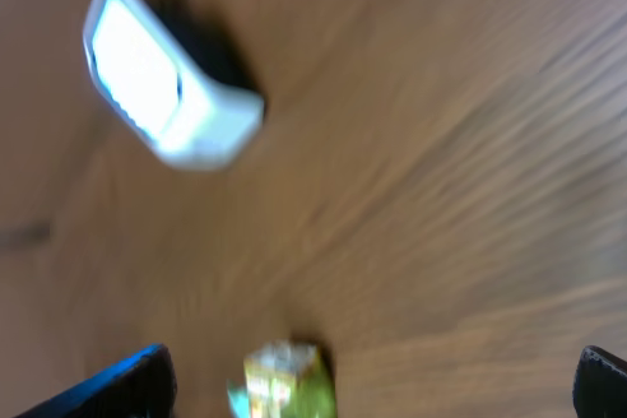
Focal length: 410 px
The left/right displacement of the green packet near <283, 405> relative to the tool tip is 7.1 cm left.
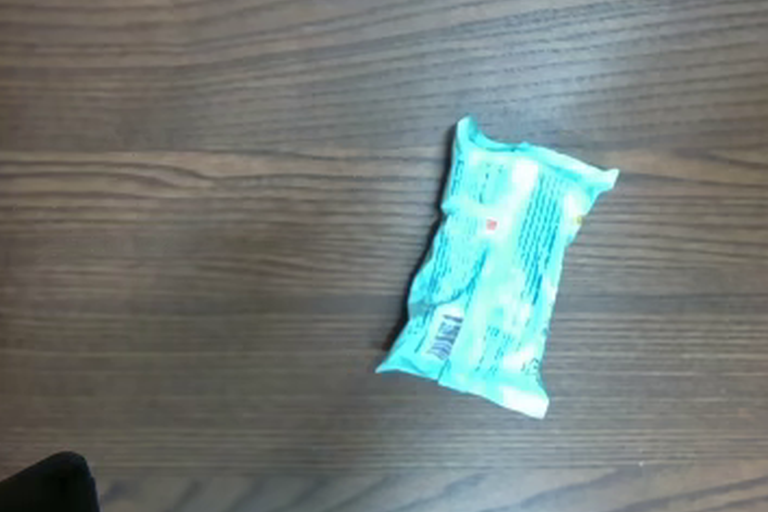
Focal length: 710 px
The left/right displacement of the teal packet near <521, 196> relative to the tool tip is 3.2 cm right.
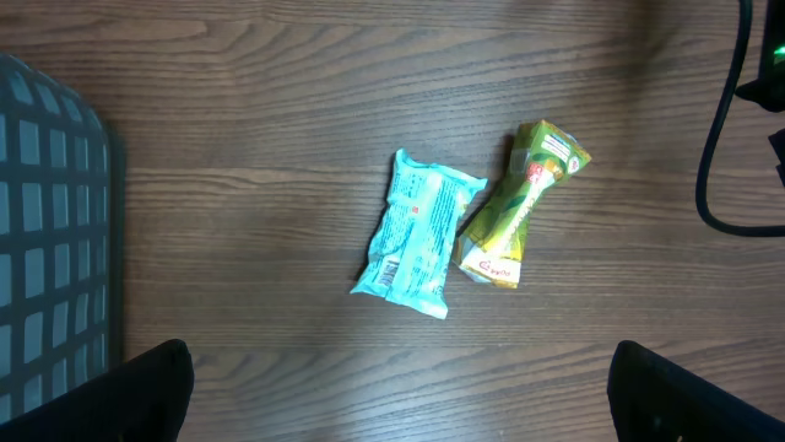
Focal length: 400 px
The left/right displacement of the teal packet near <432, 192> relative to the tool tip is 3.2 cm right.
